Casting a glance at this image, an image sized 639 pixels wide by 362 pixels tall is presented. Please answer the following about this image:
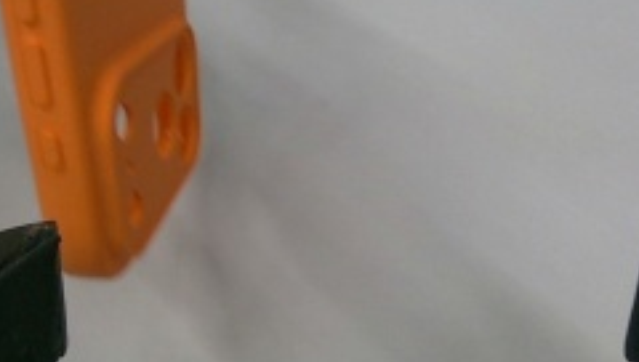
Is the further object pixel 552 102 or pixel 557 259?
pixel 552 102

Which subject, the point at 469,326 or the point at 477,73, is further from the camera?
the point at 477,73

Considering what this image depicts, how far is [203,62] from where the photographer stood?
25.1cm

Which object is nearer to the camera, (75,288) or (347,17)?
(75,288)

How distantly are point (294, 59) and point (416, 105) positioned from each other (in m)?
0.057

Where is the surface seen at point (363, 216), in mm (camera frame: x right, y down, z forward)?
(15, 12, 200)

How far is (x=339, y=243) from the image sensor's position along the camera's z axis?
0.192 m

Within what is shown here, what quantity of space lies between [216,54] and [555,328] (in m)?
0.172

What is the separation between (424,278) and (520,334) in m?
0.032

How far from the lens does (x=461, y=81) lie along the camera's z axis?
0.815ft

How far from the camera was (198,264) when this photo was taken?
185 millimetres

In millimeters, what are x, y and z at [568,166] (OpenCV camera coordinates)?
(91, -5, 218)

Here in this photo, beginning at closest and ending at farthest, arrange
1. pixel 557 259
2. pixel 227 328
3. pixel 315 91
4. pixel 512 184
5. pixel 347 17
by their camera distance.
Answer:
pixel 227 328 → pixel 557 259 → pixel 512 184 → pixel 315 91 → pixel 347 17

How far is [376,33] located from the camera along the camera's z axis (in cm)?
26.8

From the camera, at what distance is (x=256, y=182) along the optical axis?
0.684ft

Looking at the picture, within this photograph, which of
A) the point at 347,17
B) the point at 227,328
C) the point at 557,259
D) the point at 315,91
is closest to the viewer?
the point at 227,328

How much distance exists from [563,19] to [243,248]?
0.192m

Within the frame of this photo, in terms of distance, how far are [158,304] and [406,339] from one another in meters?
0.076

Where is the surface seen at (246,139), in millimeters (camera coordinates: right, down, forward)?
(-28, -16, 222)

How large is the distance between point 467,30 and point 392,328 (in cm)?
15.7

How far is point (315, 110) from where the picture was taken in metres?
0.233

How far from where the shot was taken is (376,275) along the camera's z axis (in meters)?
0.185

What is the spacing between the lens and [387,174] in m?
0.213
